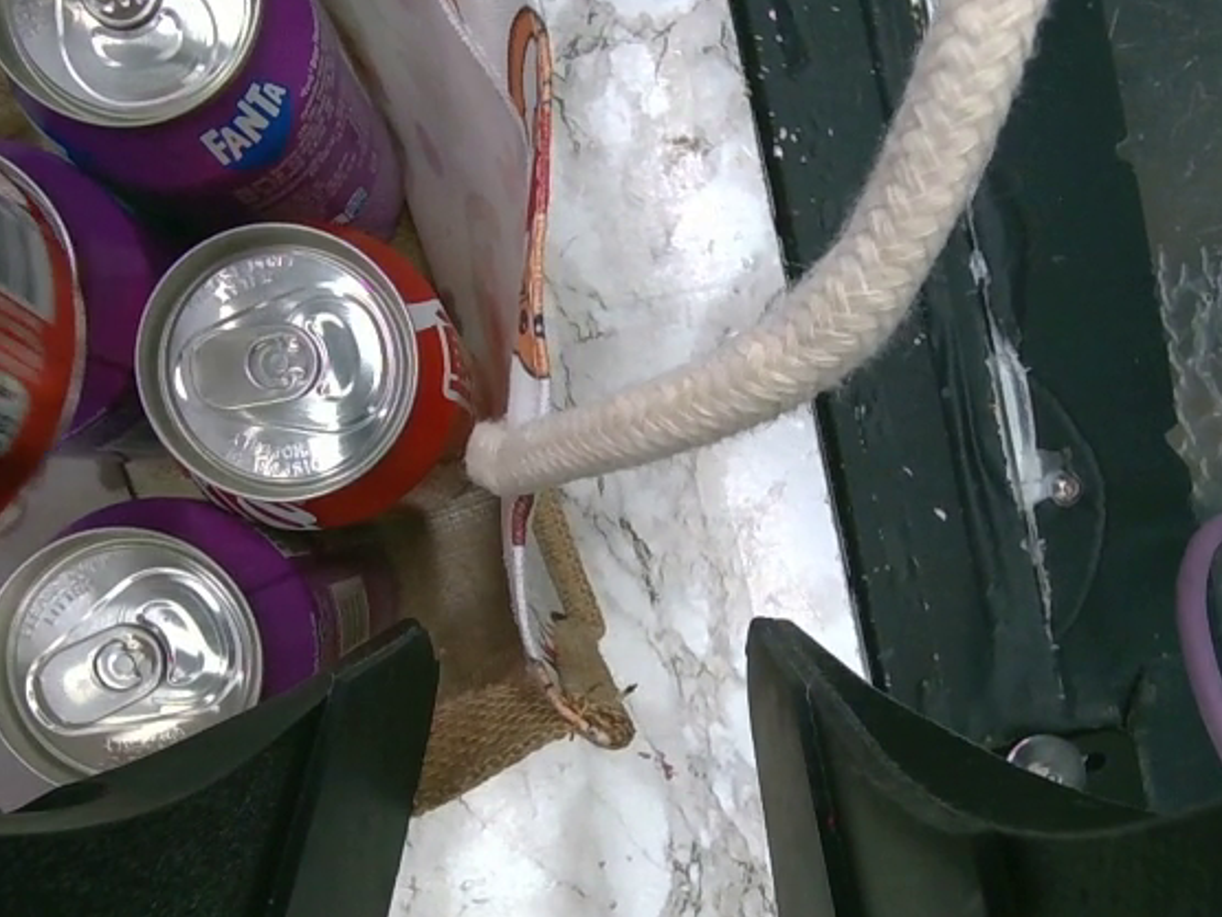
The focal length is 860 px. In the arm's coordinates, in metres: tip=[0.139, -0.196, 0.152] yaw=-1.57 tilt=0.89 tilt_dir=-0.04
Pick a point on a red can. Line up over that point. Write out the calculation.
Red can: pixel (304, 377)
Spot straight below the gripper: (586, 596)
Error right in the picture ≈ -0.055 m
Error up in the picture ≈ 0.049 m
Picture right, in the arm's axes = (cos(yaw), sin(yaw)) = (cos(-1.57), sin(-1.57)) = (0.001, -1.000)
Picture up, in the arm's axes = (-sin(yaw), cos(yaw)) = (1.000, 0.001)
Move = error right × picture right + error up × picture up = -0.055 × (0.001, -1.000) + 0.049 × (1.000, 0.001) = (0.049, 0.055) m
Target = tip + move = (0.139, -0.196) + (0.049, 0.055) = (0.188, -0.141) m
Length of the move = √(0.049² + 0.055²) = 0.074 m
Lined up already (within 0.02 m)? 0.074 ≥ 0.02, so no
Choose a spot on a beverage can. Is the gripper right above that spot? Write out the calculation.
Beverage can: pixel (163, 614)
Spot straight below the gripper: (586, 596)
Error right in the picture ≈ -0.083 m
Error up in the picture ≈ 0.003 m
Picture right, in the arm's axes = (cos(yaw), sin(yaw)) = (cos(-1.57), sin(-1.57)) = (0.001, -1.000)
Picture up, in the arm's axes = (-sin(yaw), cos(yaw)) = (1.000, 0.001)
Move = error right × picture right + error up × picture up = -0.083 × (0.001, -1.000) + 0.003 × (1.000, 0.001) = (0.003, 0.083) m
Target = tip + move = (0.139, -0.196) + (0.003, 0.083) = (0.142, -0.113) m
Length of the move = √(0.003² + 0.083²) = 0.083 m
Lined up (within 0.02 m)? 0.083 ≥ 0.02, so no
